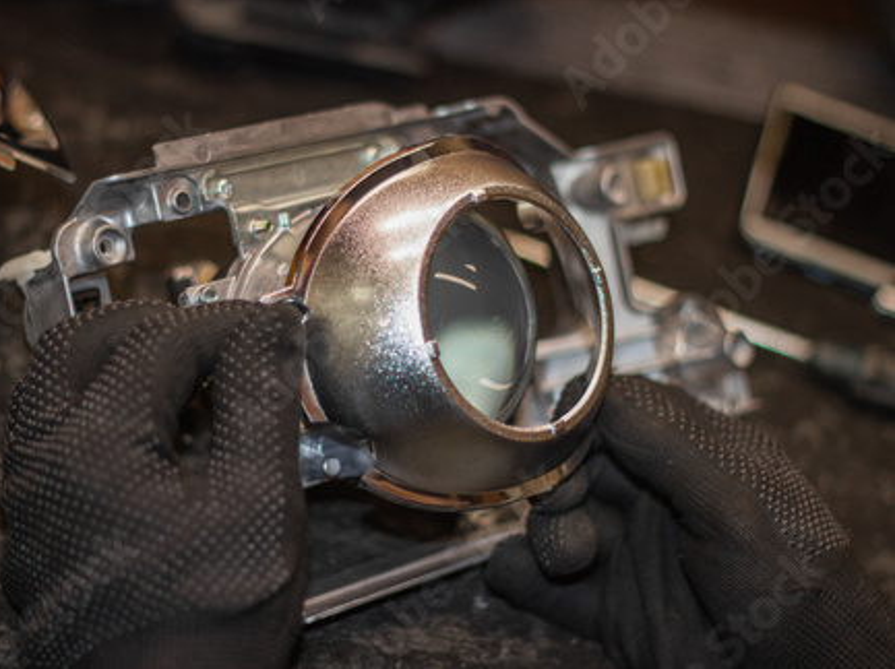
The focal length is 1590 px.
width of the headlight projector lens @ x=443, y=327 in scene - 12.0 centimetres
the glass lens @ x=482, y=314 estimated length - 7.1 centimetres
